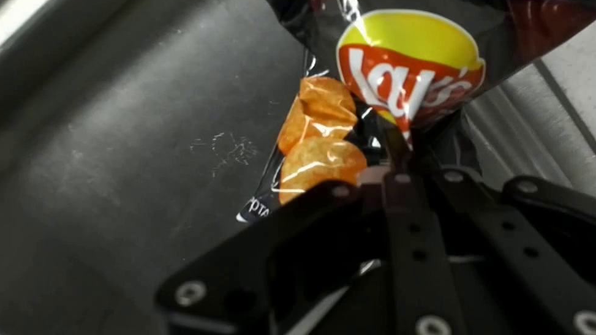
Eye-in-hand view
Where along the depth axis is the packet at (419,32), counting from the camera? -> 14.3 cm.
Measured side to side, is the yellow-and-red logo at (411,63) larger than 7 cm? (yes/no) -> No.
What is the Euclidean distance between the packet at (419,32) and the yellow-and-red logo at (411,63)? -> 1.0 cm.
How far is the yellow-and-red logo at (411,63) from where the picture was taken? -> 14.4 cm.
